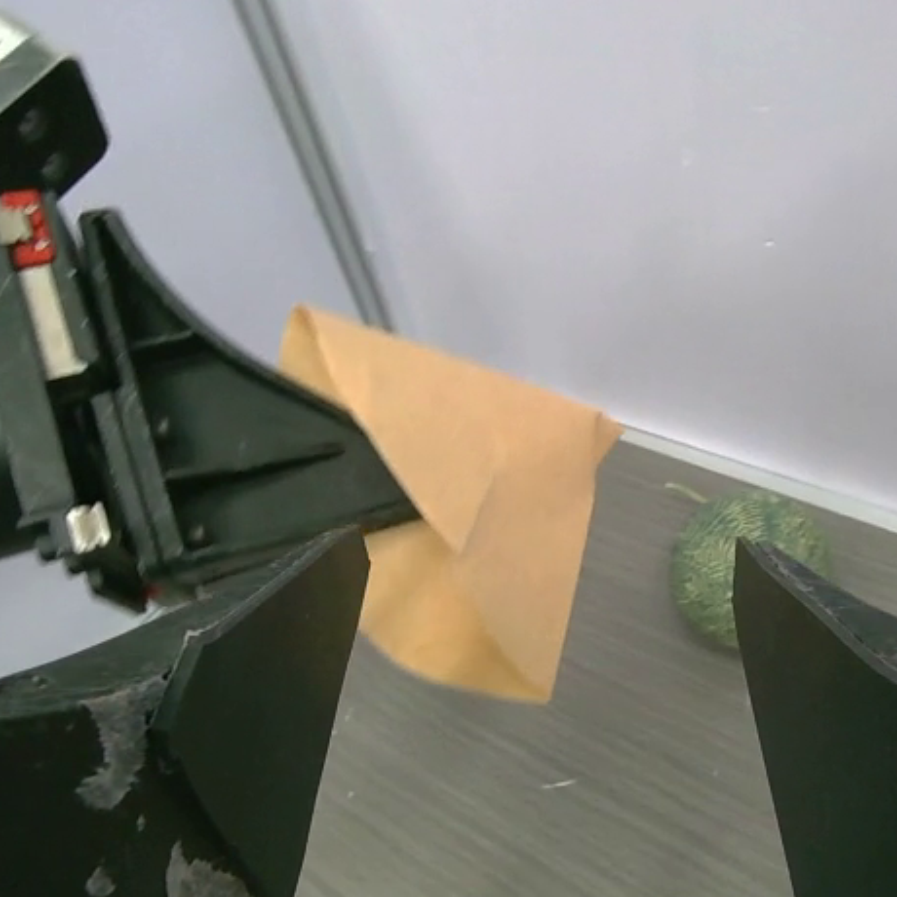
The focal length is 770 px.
the paper seen at (492, 455) axial distance ahead of gripper	50 mm
distance camera to the green textured ball	544 mm
fingertip-to-green textured ball lateral offset	143 mm to the right
the paper seen at (492, 455) lateral position vs fingertips	15 mm to the left
